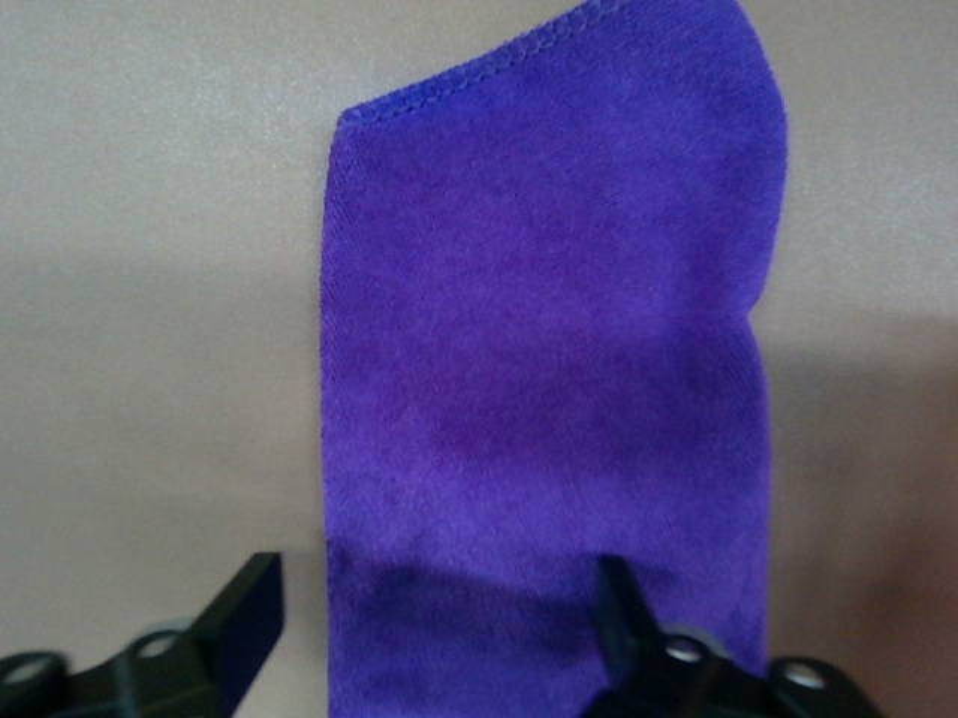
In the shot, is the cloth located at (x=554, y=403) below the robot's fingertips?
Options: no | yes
no
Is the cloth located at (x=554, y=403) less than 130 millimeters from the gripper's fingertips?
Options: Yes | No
Yes
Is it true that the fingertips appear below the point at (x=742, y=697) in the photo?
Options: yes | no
no
